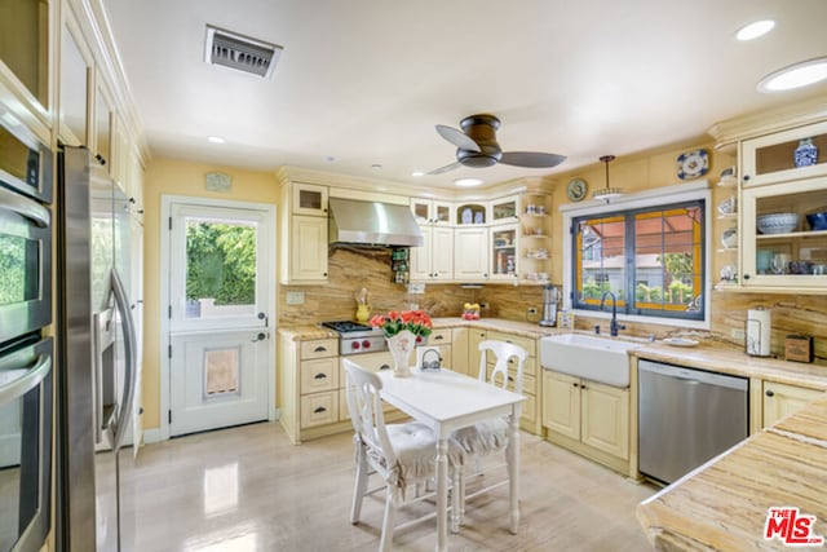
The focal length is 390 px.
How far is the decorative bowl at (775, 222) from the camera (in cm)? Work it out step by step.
Endpoints: (756, 224), (799, 222)
True size ≈ 26.7 cm
Size in the image = √((799 − 756)² + (224 − 222)²) = 43 px
Depth = focal length × true size / size in the image = 390 × 26.7 / 43 = 242.2 cm
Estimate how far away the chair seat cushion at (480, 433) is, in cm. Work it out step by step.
Endpoints: (453, 437), (508, 420)
True size ≈ 34.3 cm
Size in the image = √((508 − 453)² + (437 − 420)²) = 58 px
Depth = focal length × true size / size in the image = 390 × 34.3 / 58 = 230.6 cm
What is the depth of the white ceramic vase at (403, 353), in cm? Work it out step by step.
Endpoints: (400, 331), (408, 376)
True size ≈ 29.7 cm
Size in the image = √((408 − 400)² + (376 − 331)²) = 46 px
Depth = focal length × true size / size in the image = 390 × 29.7 / 46 = 251.8 cm
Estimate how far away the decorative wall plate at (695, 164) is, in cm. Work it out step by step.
Endpoints: (676, 164), (710, 164)
True size ≈ 26.6 cm
Size in the image = 710 − 676 = 34 px
Depth = focal length × true size / size in the image = 390 × 26.6 / 34 = 305.1 cm
